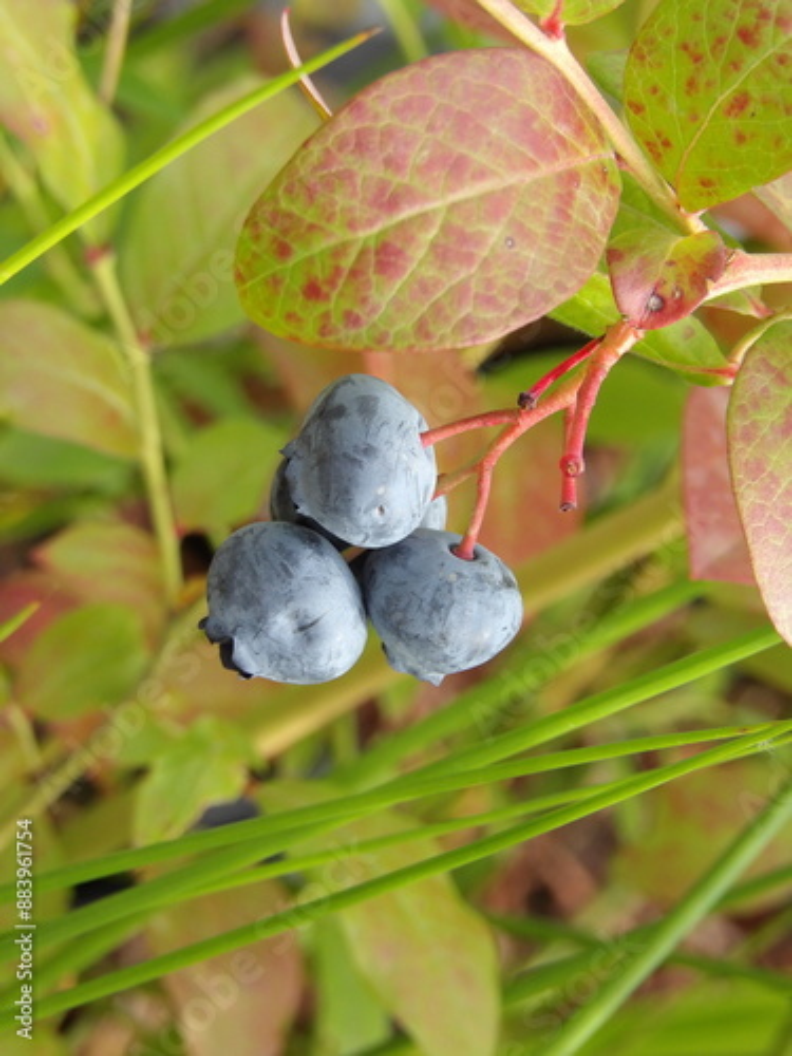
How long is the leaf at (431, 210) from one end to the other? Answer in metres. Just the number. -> 0.021
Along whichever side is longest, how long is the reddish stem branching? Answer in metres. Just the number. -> 0.017
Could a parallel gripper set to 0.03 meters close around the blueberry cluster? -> yes
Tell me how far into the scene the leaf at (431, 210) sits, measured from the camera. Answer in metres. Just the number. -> 0.093
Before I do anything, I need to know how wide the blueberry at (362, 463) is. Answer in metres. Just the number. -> 0.010
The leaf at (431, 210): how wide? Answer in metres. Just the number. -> 0.015
